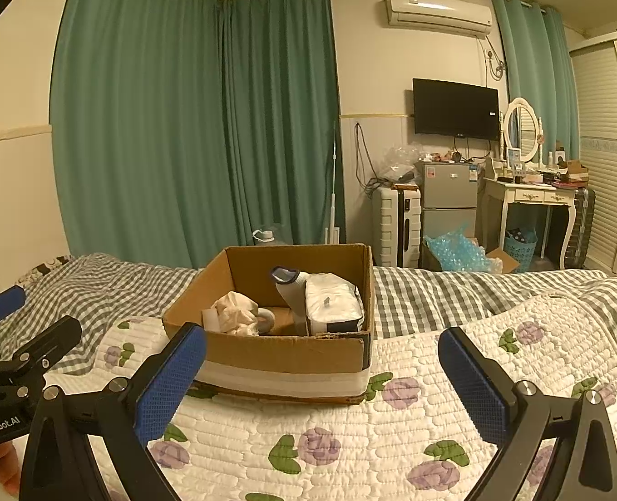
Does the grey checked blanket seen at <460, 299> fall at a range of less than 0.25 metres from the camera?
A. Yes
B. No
B. No

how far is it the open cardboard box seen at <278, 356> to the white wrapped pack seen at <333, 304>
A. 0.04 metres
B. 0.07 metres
B. 0.07 metres

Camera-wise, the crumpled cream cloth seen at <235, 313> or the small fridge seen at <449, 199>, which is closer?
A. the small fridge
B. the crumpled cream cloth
B. the crumpled cream cloth

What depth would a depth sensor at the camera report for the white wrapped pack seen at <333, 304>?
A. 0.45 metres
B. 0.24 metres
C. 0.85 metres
B. 0.24 metres

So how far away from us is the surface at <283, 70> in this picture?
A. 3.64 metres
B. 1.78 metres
B. 1.78 metres

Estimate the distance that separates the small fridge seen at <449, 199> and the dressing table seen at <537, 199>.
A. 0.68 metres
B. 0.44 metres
A. 0.68 metres

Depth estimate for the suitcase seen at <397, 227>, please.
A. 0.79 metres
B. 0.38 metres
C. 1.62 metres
C. 1.62 metres

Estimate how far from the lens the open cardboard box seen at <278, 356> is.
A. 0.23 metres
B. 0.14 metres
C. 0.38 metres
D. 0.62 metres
A. 0.23 metres

